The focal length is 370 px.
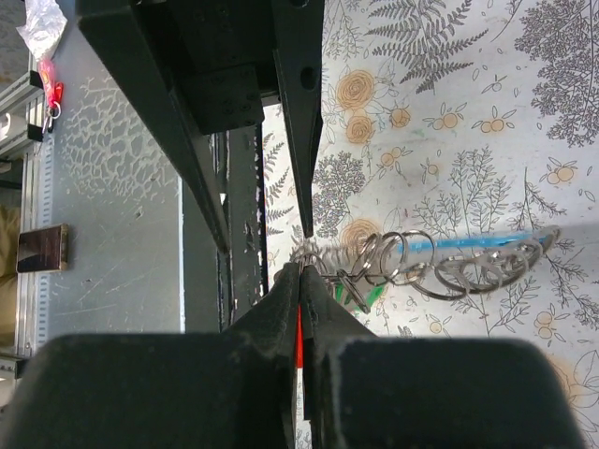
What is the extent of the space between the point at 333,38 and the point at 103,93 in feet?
1.370

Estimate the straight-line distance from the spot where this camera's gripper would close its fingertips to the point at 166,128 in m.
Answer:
0.088

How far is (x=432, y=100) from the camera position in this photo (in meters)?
0.317

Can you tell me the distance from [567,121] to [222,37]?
0.252 meters

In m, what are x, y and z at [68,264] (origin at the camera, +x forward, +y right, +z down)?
(0.599, -0.386, 0.059)

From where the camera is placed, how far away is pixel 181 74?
0.573 feet

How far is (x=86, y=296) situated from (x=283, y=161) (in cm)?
39.8

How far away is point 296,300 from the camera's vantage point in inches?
4.15

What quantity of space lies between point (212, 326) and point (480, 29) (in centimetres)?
39.4

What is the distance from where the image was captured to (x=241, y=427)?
1.41 inches

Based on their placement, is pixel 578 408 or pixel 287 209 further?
pixel 287 209

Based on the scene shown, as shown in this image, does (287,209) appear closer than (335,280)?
No

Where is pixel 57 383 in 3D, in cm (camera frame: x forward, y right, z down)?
(3.2, -2.2, 1.4)

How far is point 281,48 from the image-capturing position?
150mm

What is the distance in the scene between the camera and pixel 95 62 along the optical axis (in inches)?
24.05

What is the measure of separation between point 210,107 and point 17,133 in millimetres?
712

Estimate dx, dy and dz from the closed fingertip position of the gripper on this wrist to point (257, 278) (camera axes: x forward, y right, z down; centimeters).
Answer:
(24.8, -4.8, 3.5)

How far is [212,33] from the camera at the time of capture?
157 mm

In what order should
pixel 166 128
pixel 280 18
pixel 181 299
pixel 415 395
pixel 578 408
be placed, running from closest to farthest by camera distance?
pixel 415 395 < pixel 280 18 < pixel 166 128 < pixel 578 408 < pixel 181 299

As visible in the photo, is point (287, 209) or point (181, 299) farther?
point (181, 299)

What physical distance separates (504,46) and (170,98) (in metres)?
0.273

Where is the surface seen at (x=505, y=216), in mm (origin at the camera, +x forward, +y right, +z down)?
(280, 156, -9)

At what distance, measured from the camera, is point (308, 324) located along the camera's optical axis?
0.287ft

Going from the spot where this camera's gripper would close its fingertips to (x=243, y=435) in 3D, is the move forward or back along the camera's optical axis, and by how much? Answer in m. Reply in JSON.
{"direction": "back", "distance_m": 0.112}

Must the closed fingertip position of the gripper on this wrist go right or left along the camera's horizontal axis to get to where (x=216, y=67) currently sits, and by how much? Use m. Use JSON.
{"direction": "left", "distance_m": 0.041}

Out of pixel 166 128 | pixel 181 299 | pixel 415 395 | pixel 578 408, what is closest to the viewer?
pixel 415 395

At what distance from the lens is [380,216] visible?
0.333 metres
